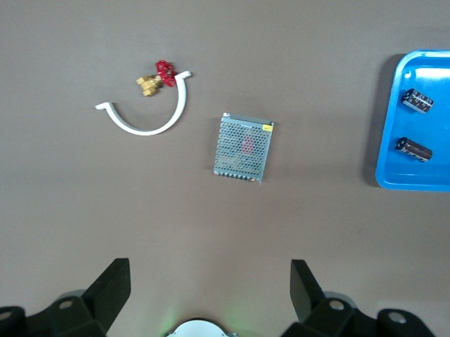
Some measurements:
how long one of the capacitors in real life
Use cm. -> 5.3 centimetres
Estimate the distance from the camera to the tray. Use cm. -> 54.3 centimetres
